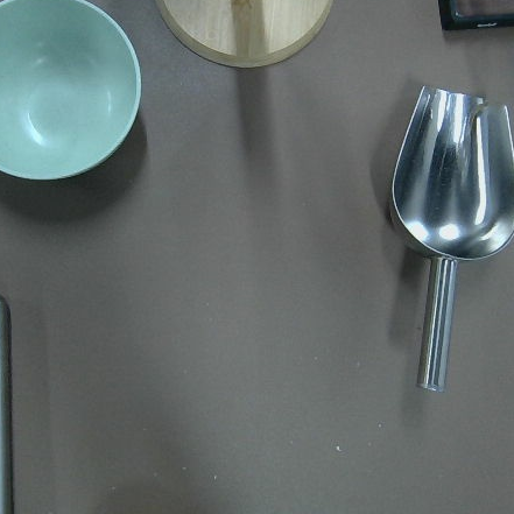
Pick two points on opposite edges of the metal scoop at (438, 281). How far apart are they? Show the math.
Actual span ≈ 23.3 cm
Opposite edges: (419, 385), (475, 96)
Span in the image = √((475 - 419)² + (385 - 96)²) = 294 px
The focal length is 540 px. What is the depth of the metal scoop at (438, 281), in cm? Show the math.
Distance from the camera = focal length · actual span / span in the image = 540 · 23.3 / 294 = 42.8 cm
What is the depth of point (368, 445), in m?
0.42
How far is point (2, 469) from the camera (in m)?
0.39
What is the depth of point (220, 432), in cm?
41.6
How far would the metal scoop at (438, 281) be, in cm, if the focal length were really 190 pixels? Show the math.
Distance from the camera = focal length · actual span / span in the image = 190 · 23.3 / 294 = 15.1 cm
